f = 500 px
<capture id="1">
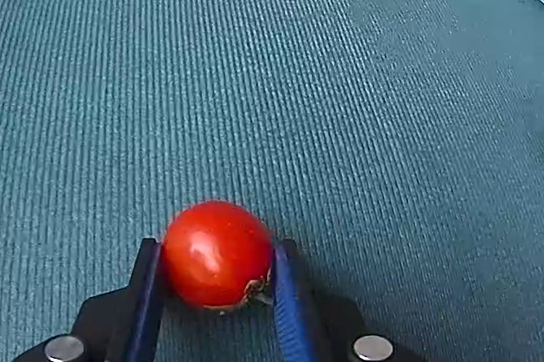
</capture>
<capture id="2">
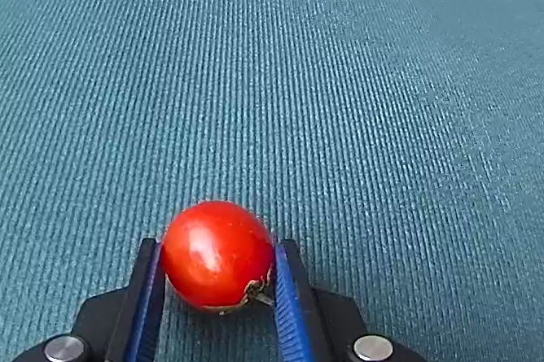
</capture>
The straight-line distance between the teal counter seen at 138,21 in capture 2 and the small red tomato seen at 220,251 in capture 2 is 13.1cm.
